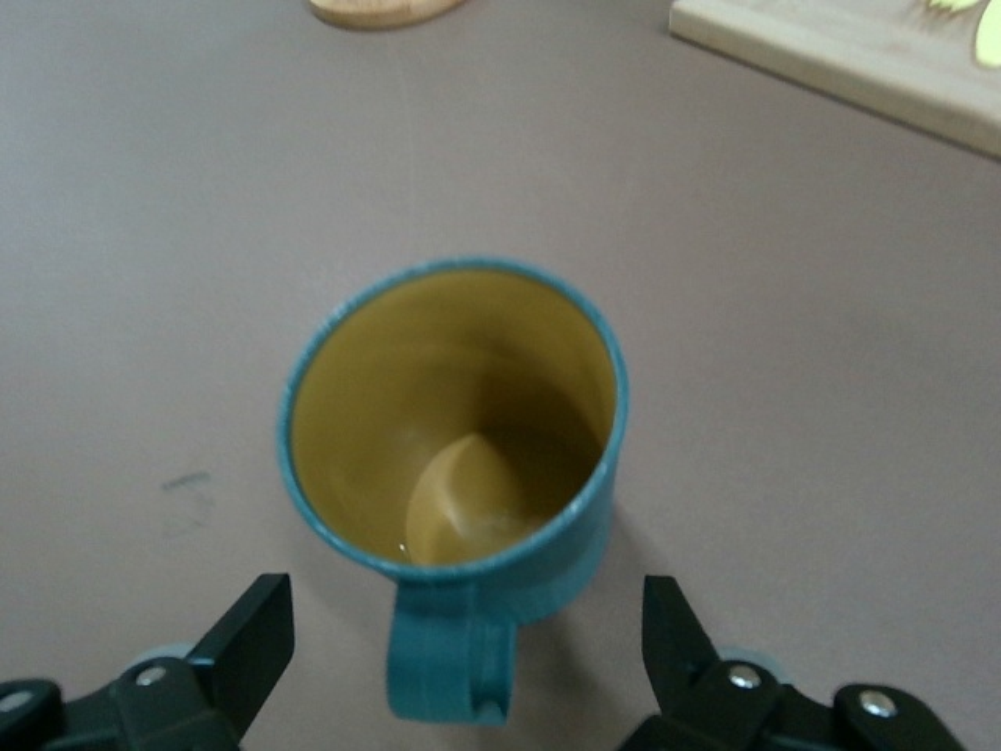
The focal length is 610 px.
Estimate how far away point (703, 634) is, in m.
0.12
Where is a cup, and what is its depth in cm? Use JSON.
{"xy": [457, 399], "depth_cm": 20.5}
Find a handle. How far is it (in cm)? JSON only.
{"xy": [449, 671], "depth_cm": 13.0}
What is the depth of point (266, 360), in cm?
27.6
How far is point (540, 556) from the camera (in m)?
0.13
